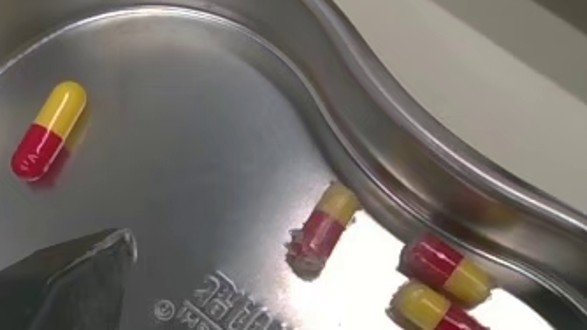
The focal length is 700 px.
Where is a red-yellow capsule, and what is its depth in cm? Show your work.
Position in the image: (44, 141)
Edges: (22, 179), (78, 85)
Size in the image = sqrt((78 - 22)^2 + (179 - 85)^2) = 109 px
Real size: about 2.2 cm
Depth = focal length * real size / size in the image = 700 * 2.2 / 109 = 14.1 cm
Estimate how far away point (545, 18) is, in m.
0.162
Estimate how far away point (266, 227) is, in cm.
14.1
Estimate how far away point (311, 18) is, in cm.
13.4
